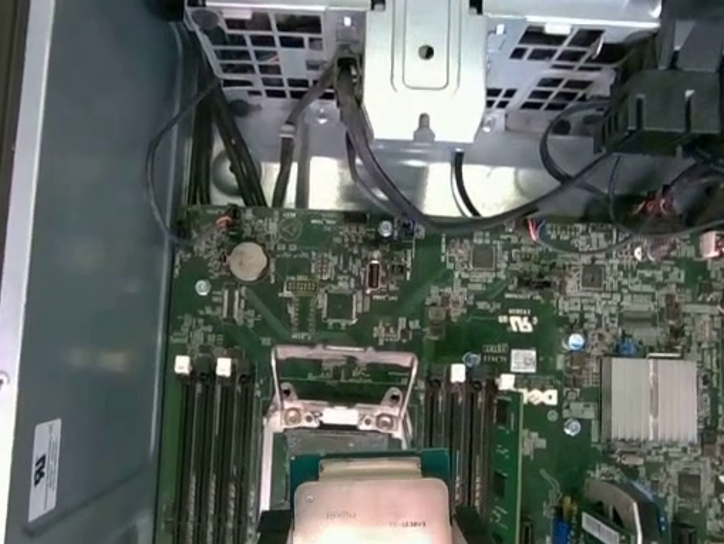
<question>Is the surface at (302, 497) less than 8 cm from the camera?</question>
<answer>No</answer>
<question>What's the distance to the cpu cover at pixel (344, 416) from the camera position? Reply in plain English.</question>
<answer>It's roughly 28.0 cm from the lens.</answer>
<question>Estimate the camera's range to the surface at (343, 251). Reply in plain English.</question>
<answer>29.9 cm.</answer>
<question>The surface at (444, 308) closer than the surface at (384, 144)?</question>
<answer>No</answer>
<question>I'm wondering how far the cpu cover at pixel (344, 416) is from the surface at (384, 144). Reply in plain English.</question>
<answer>Just about 13.4 cm.</answer>
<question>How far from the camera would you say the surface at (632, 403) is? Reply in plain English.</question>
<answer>It's roughly 28.2 cm from the lens.</answer>
